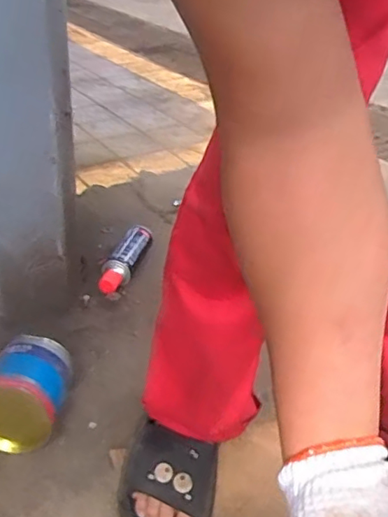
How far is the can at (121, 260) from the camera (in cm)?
109.0
